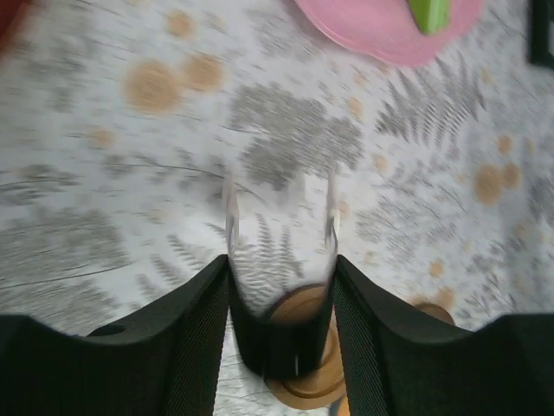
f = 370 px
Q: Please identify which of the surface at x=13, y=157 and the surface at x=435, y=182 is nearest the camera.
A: The closer one is the surface at x=13, y=157.
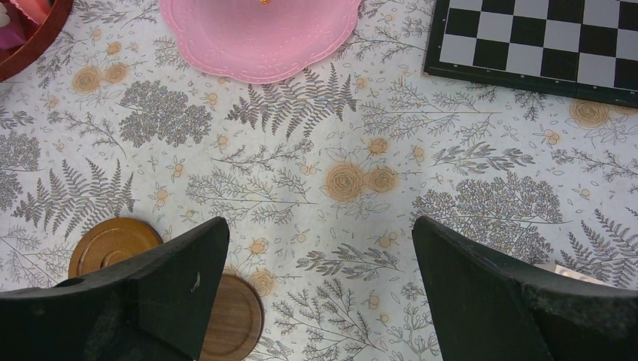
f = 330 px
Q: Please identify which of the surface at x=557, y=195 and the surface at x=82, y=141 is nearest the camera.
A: The closer one is the surface at x=557, y=195.
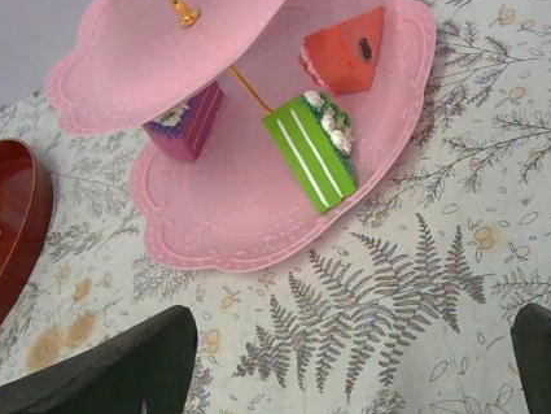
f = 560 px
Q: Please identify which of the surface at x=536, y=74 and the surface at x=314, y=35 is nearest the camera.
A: The closer one is the surface at x=536, y=74.
